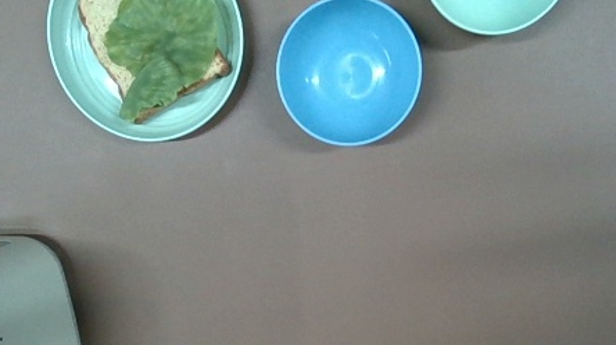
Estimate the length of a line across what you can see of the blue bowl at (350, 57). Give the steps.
Real size ≈ 13.4 cm
Opposite edges: (276, 69), (421, 69)
Size in pixels = 421 - 276 = 145 px
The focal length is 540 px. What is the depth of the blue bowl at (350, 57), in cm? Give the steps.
Depth = focal length × real size / size in pixels = 540 × 13.4 / 145 = 49.9 cm
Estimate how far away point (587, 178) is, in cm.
55.7
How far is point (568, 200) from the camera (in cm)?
56.4
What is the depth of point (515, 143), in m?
0.55
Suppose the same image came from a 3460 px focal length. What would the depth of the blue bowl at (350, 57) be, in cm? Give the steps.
Depth = focal length × real size / size in pixels = 3460 × 13.4 / 145 = 319.8 cm
